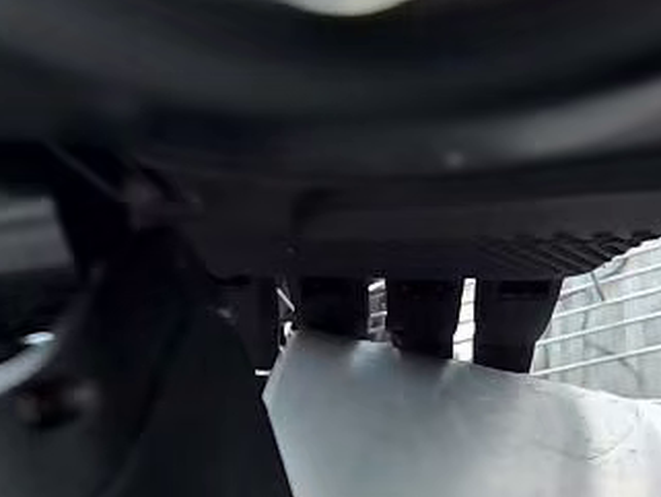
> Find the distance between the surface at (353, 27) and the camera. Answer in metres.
Approx. 0.050 metres.
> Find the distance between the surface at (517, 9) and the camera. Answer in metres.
Approx. 0.048 metres.
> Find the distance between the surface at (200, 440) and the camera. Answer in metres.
Approx. 0.058 metres.
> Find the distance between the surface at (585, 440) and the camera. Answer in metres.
Approx. 0.100 metres.
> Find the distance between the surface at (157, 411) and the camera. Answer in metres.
Approx. 0.054 metres.
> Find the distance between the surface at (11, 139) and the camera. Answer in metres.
Approx. 0.054 metres.
